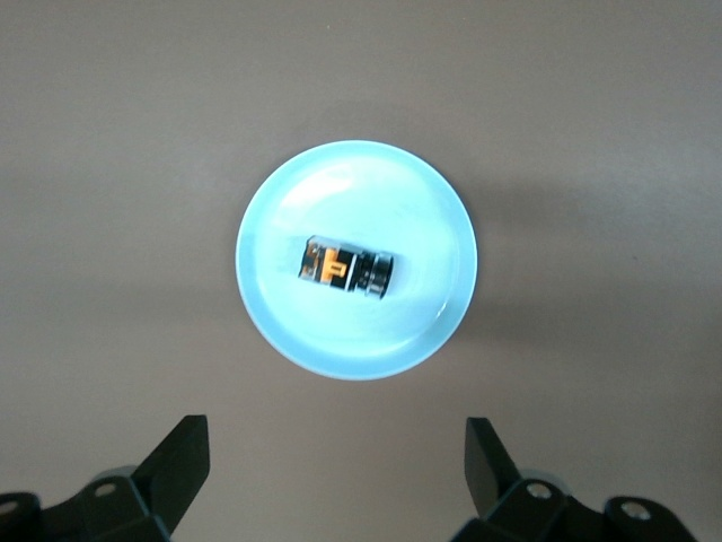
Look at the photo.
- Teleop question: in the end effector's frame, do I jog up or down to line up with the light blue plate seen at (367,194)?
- Up.
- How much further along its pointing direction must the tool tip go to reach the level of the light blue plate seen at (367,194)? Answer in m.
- 0.181 meters.
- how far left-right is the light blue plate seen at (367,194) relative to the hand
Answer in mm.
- Right 12 millimeters.
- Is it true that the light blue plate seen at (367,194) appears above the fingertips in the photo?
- Yes.
